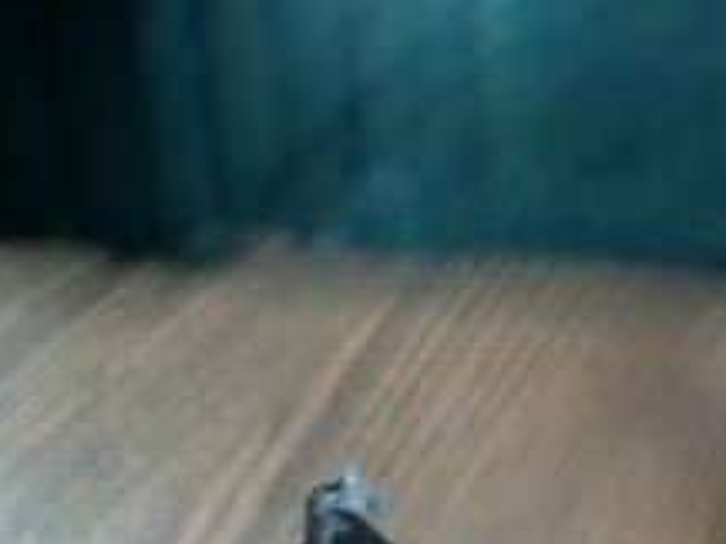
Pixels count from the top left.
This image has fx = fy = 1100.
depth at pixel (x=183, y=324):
0.41 metres.
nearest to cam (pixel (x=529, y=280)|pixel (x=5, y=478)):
Pixel (x=5, y=478).
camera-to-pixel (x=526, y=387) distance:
0.50 metres.
